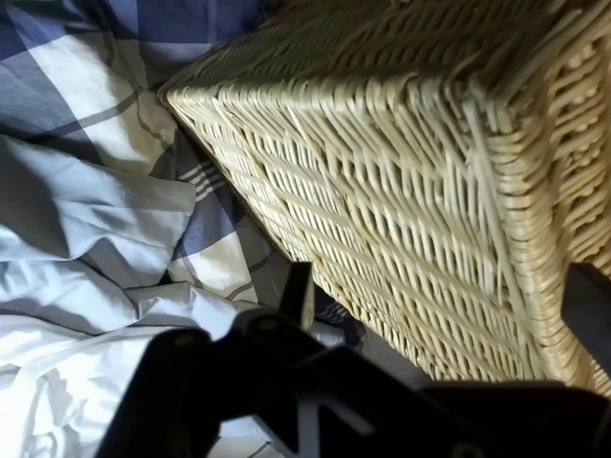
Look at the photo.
The z-distance from the camera to the lid @ (526, 210) is 19 cm.
The depth of pixel (424, 156) exceeds that of pixel (515, 186) by 6 cm.
Of pixel (286, 32) and pixel (265, 317), the camera is closer to pixel (265, 317).
Between pixel (9, 124) and the lid @ (526, 210), the distance is 51 cm.
The range from the camera to pixel (9, 124) is 50 cm.
Measured point to point, pixel (135, 148) and pixel (286, 32) are 21 cm apart.
From the viewpoint of this photo, pixel (373, 209) is 33 cm away.
